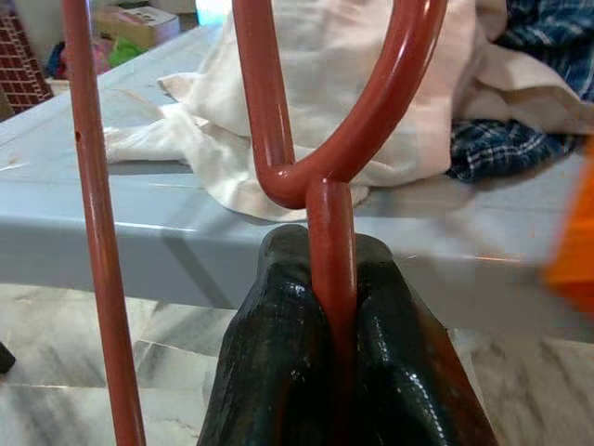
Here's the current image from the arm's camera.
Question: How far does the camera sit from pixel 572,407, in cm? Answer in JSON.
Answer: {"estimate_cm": 84.3}

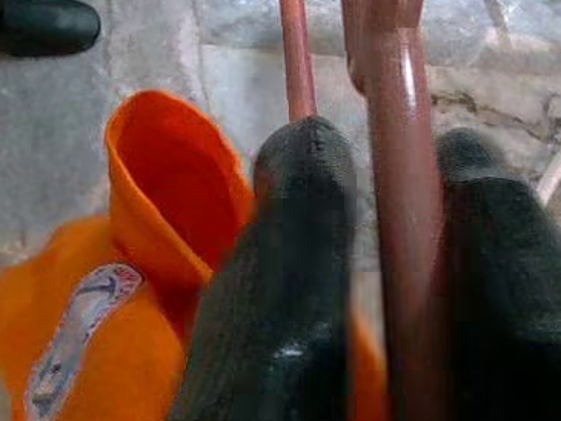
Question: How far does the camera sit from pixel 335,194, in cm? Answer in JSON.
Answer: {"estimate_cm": 7.5}

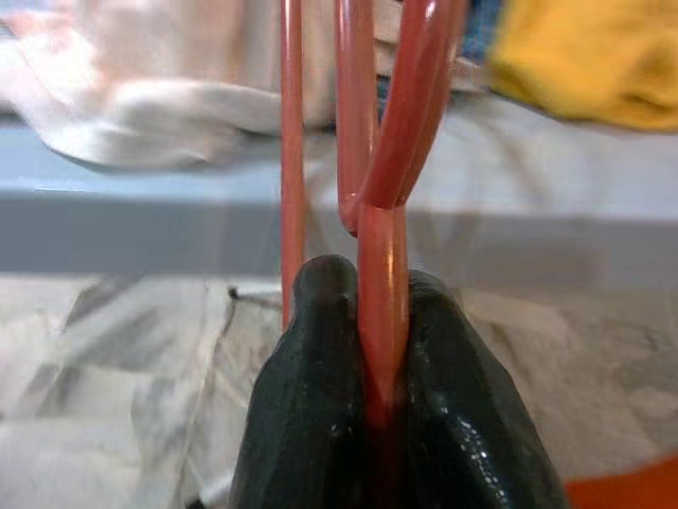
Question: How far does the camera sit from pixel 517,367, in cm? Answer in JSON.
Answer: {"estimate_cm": 98.5}

